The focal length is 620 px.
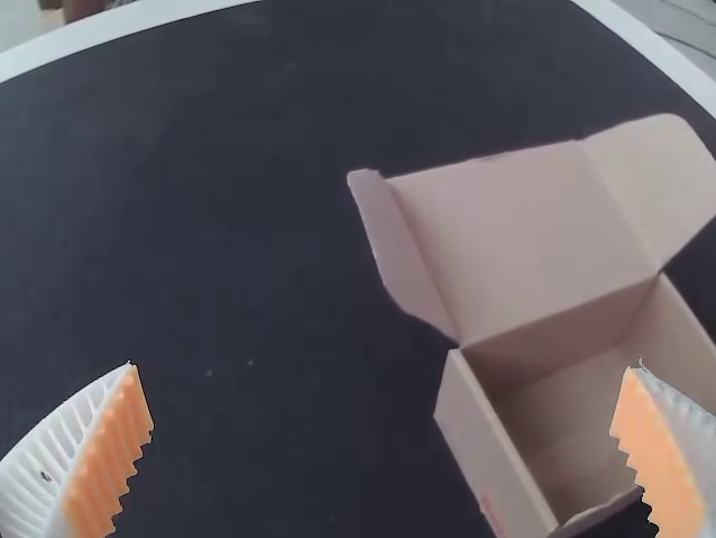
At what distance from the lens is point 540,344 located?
15.29 inches

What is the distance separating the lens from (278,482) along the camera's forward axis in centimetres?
38.8

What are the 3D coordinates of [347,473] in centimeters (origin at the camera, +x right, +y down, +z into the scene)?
(-0.8, 13.5, 39.3)

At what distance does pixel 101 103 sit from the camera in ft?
2.192

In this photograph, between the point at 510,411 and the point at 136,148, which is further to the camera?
the point at 136,148

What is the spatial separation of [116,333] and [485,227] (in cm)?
29.5

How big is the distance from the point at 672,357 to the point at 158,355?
381mm

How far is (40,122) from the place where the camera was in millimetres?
650

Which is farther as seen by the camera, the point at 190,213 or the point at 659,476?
the point at 190,213

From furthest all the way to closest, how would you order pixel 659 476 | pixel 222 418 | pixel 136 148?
1. pixel 136 148
2. pixel 222 418
3. pixel 659 476

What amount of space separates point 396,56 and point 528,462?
1.721 feet

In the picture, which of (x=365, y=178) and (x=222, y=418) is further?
(x=222, y=418)

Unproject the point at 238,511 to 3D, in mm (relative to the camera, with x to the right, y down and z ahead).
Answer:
(-80, 158, 372)

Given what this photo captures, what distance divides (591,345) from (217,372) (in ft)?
0.911

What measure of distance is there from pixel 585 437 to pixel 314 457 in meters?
0.192

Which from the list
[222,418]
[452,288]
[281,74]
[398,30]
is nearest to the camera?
[452,288]

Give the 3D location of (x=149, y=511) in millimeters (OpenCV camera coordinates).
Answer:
(-143, 162, 367)

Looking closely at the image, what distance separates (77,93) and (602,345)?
2.182ft

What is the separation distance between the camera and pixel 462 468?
0.392 m

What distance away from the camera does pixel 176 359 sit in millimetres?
446

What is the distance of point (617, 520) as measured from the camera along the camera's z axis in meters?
0.365

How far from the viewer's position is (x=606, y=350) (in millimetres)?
447

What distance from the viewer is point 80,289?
48.7 centimetres
